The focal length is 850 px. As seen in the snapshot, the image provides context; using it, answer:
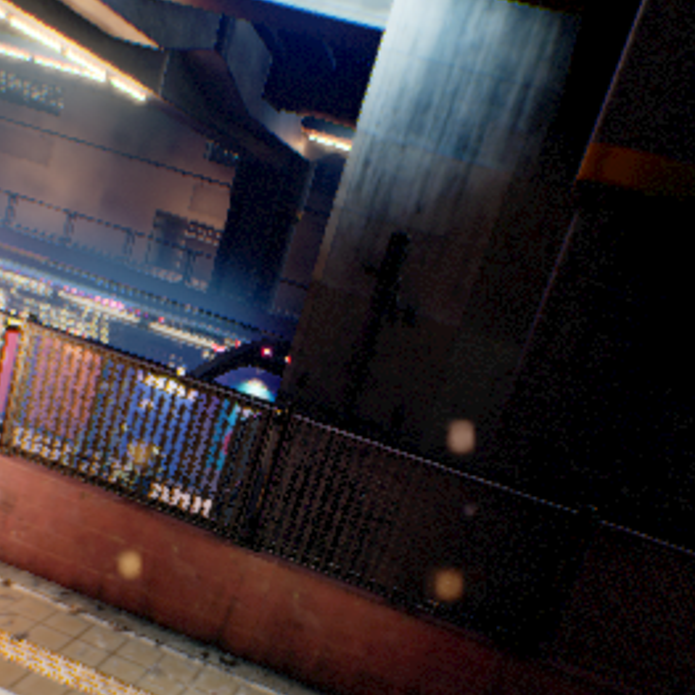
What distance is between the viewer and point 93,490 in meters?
7.31

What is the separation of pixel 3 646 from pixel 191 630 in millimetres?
1674

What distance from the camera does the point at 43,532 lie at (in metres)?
7.34

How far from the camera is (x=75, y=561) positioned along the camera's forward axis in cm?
730

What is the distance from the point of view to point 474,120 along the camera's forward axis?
57.8 feet

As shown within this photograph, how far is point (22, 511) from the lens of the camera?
7375mm

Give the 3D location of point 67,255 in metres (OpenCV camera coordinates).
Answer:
(-10.63, -3.29, 32.06)

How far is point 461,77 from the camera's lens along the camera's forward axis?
17.7m

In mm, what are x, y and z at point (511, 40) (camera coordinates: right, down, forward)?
(2908, -5476, 17496)

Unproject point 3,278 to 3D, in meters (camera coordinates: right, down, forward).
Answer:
(-8.66, -1.63, 21.12)

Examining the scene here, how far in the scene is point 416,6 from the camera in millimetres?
17778

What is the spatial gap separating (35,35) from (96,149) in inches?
1370

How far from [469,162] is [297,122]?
1804 cm

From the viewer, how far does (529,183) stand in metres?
17.5

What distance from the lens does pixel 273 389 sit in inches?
1213
